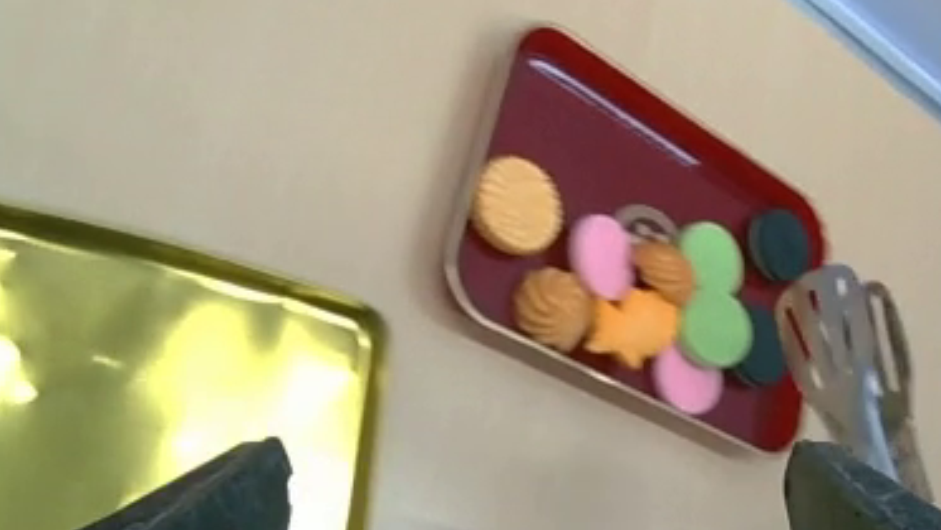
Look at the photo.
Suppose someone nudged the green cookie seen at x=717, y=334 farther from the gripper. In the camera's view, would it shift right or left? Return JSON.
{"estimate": "right"}
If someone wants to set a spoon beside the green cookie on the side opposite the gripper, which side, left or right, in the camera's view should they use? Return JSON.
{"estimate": "right"}
